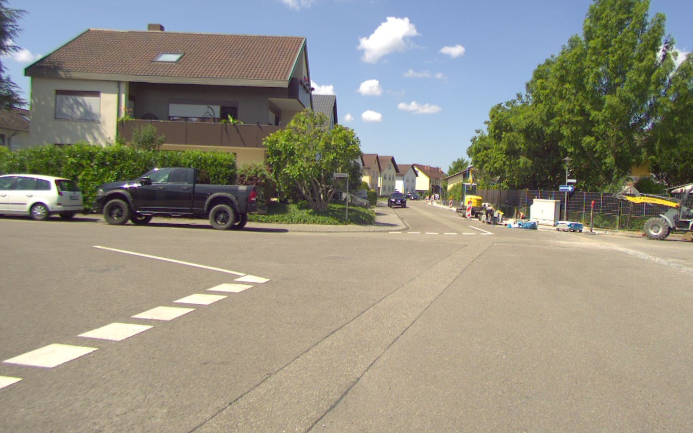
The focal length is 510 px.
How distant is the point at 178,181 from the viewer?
58.0 ft

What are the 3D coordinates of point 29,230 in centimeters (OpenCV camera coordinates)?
(-842, 34, 1399)

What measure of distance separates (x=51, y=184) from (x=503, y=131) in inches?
1072

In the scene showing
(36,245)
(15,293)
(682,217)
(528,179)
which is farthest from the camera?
(528,179)

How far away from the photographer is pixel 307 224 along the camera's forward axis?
2086 centimetres

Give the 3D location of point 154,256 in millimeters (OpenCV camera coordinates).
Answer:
(-3711, 734, 10070)

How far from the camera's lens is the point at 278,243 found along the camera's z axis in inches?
499

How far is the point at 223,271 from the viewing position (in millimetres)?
8484

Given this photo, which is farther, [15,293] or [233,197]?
[233,197]

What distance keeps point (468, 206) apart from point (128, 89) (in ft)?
70.3

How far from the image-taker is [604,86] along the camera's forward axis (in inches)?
1125

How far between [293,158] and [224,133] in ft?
16.1

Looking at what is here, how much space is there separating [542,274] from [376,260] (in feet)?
10.5

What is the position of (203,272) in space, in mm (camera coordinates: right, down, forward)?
(-2313, 872, 8429)

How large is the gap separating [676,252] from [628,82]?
614 inches

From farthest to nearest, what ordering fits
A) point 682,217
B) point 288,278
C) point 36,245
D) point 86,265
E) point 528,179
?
point 528,179, point 682,217, point 36,245, point 86,265, point 288,278

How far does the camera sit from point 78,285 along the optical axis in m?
7.41

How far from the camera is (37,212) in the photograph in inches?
731

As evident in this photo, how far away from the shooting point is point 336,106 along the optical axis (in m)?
53.0

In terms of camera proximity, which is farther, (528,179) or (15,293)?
(528,179)

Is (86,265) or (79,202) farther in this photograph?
(79,202)

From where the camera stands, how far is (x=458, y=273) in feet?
29.8

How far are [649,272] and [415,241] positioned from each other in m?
6.32
